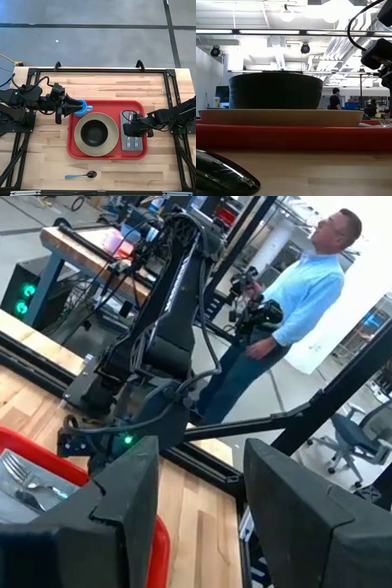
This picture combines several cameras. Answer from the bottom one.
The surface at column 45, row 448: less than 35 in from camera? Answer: yes
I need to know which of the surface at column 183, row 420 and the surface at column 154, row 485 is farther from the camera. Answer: the surface at column 183, row 420
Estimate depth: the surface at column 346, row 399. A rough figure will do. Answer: 26 in
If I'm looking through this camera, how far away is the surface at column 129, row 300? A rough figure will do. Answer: 66 in
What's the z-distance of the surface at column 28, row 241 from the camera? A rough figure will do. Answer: 148 in
